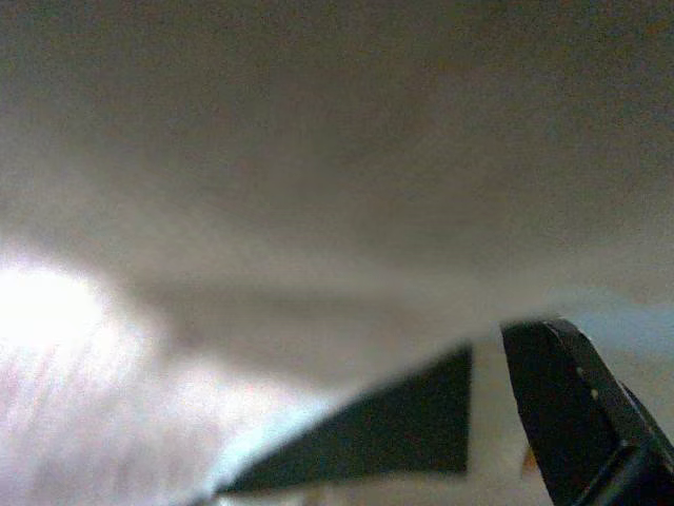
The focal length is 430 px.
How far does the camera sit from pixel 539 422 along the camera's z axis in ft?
0.270

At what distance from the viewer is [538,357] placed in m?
0.087

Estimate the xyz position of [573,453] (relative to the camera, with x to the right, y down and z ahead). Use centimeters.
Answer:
(4.1, 3.5, 7.5)

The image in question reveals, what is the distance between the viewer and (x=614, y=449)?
68 mm

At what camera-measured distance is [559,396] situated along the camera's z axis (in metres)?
0.079

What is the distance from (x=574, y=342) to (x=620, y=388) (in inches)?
0.44

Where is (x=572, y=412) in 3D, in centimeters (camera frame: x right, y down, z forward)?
(4.1, 2.8, 7.6)

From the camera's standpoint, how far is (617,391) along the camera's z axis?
0.242 ft

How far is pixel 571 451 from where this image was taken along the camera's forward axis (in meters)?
0.075

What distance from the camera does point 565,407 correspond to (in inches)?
3.06

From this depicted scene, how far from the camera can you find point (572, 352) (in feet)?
0.263

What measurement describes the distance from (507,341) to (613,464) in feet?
0.102

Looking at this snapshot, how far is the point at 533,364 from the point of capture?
0.088 m

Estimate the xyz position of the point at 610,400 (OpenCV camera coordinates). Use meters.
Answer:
(0.045, 0.025, 0.072)
